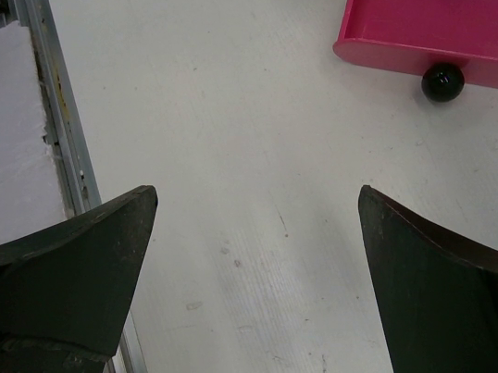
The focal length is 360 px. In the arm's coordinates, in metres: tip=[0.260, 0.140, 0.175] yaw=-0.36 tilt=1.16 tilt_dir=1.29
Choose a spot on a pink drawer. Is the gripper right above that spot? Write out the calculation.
Pink drawer: pixel (456, 12)
Spot straight below the gripper: (301, 226)
Error right in the image: about 0.136 m
Error up in the image: about 0.174 m
Image right, in the arm's axes = (cos(yaw), sin(yaw)) = (cos(-0.36), sin(-0.36)) = (0.936, -0.352)
Image up, in the arm's axes = (-sin(yaw), cos(yaw)) = (0.352, 0.936)
Move = error right * image right + error up * image up = 0.136 * (0.936, -0.352) + 0.174 * (0.352, 0.936) = (0.189, 0.115) m
New position = tip + move = (0.260, 0.140) + (0.189, 0.115) = (0.449, 0.255) m
Distance to move = sqrt(0.189^2 + 0.115^2) = 0.221 m
Lined up (within 0.02 m)? 0.221 >= 0.02, so no
